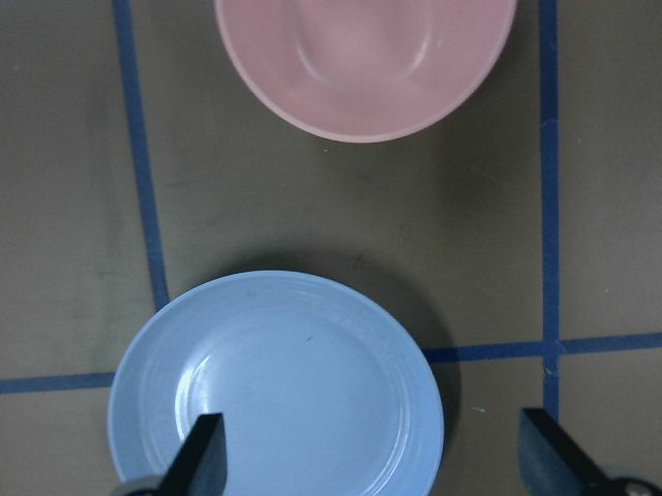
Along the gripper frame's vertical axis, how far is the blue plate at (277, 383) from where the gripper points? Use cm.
down by 4
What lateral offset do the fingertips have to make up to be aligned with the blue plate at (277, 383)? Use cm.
left by 5
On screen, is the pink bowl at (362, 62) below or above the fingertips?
above
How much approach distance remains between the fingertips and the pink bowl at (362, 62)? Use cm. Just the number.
13
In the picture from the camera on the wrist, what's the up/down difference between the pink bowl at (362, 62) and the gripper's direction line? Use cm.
up by 15
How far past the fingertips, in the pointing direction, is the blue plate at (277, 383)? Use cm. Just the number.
14
